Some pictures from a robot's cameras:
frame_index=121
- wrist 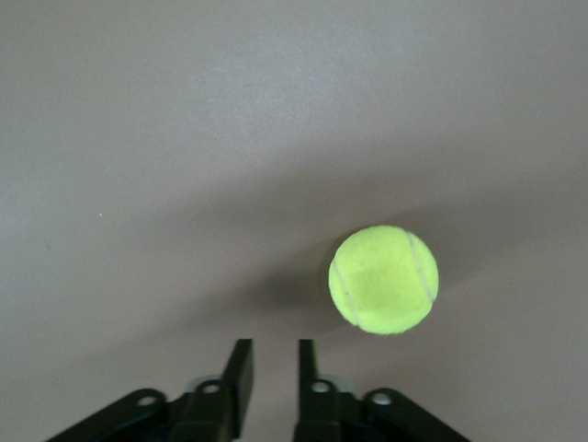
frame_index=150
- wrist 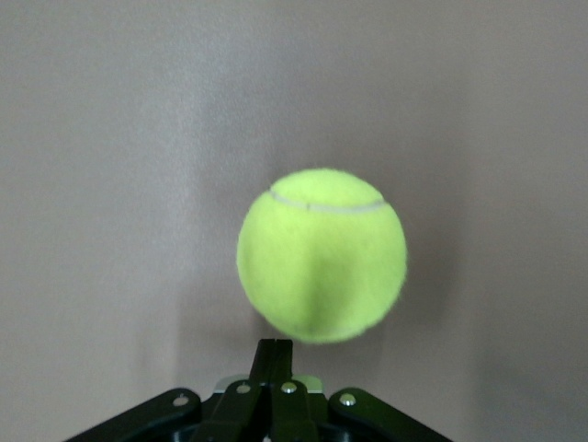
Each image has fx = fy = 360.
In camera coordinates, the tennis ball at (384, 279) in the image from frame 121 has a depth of 20.0 centimetres.
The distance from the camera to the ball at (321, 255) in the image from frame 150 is 13.2 centimetres.
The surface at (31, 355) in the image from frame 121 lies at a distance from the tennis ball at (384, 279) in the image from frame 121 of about 26.6 centimetres.
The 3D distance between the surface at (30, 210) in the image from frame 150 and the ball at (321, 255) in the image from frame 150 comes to 14.1 centimetres.
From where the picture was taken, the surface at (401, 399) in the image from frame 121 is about 11.1 centimetres away.
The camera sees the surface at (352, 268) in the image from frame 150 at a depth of 13.4 centimetres.
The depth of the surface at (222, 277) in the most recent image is 17.5 centimetres.
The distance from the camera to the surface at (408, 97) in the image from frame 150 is 17.6 centimetres.
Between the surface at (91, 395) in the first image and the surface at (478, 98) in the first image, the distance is 35.1 centimetres.
